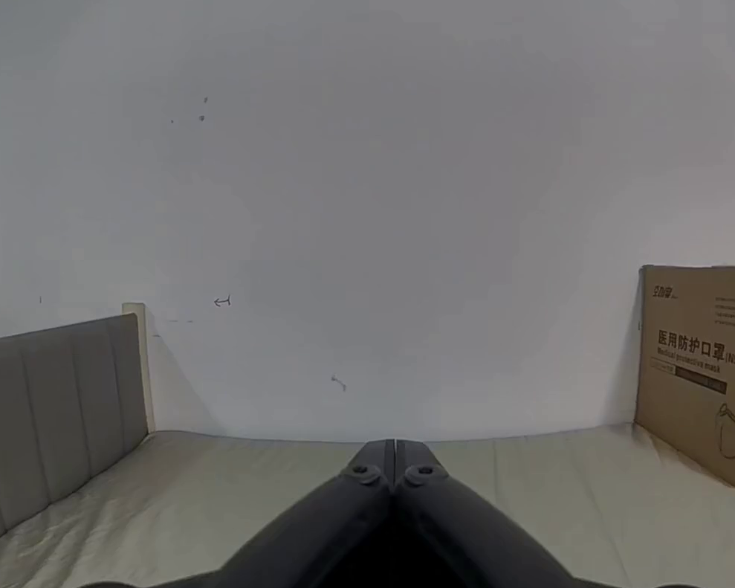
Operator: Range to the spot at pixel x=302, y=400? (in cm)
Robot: ~117.4 centimetres
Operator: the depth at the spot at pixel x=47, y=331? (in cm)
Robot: ~75.2 centimetres
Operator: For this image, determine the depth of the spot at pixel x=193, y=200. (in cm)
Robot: ~115.2 centimetres
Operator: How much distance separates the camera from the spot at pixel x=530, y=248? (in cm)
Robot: ~112.3 centimetres
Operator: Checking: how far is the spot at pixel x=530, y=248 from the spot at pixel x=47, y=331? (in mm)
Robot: ~1237 millimetres
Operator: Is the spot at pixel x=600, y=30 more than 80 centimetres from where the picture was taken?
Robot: Yes
